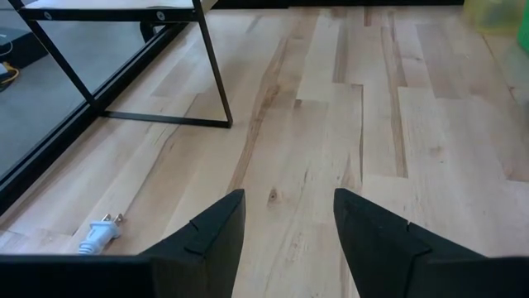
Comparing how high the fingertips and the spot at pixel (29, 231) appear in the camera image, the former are higher.
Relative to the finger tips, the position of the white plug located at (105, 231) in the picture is lower.
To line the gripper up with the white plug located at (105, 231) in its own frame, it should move 6.0 in left and 3.6 in down.
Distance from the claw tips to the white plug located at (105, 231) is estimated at 8.0 in.
